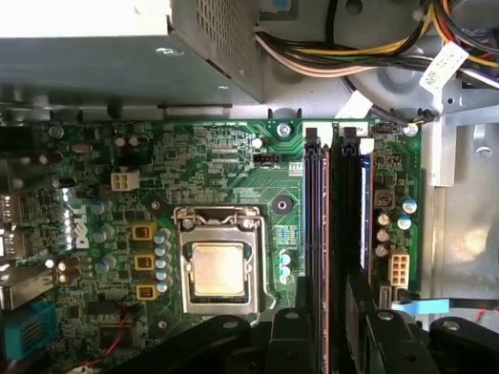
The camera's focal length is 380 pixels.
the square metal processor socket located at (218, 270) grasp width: 3.0 cm
